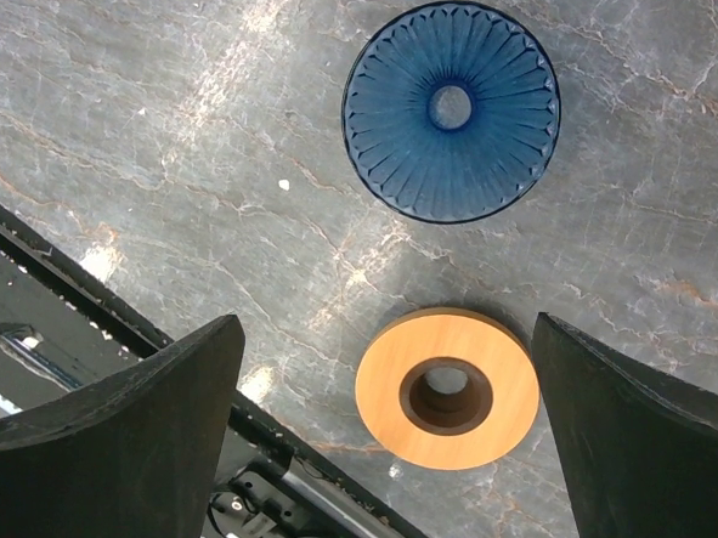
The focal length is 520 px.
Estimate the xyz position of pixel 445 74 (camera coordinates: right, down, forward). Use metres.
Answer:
(0.047, -0.105, 0.278)

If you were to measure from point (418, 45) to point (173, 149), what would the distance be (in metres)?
0.179

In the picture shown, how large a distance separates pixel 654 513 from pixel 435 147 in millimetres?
232

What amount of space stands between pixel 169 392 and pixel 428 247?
0.808 ft

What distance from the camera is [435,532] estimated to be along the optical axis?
422mm

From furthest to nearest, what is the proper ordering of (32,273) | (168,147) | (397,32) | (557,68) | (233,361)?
(32,273)
(168,147)
(557,68)
(397,32)
(233,361)

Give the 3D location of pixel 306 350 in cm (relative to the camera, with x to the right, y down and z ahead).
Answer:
(-3.7, 5.8, 37.8)

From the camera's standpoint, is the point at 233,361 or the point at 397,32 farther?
the point at 397,32

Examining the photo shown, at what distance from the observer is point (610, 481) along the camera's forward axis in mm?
96

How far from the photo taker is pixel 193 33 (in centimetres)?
30.9

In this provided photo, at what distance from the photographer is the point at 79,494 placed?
0.075m

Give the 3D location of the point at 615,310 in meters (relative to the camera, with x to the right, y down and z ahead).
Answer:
(0.165, 0.027, 0.326)

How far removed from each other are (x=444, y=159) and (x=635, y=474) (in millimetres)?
215

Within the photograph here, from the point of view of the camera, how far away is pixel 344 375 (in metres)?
0.380

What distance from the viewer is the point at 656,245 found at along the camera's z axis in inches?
12.07

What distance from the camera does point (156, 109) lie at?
331 millimetres

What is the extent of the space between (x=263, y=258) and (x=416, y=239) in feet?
0.341

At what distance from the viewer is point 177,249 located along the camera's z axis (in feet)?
1.197

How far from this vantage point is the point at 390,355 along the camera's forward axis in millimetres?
338

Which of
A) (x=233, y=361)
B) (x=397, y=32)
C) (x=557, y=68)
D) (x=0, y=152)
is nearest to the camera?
(x=233, y=361)

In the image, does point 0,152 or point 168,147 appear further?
point 0,152

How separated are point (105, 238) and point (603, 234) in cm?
33.0

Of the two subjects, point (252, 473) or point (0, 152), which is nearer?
point (0, 152)
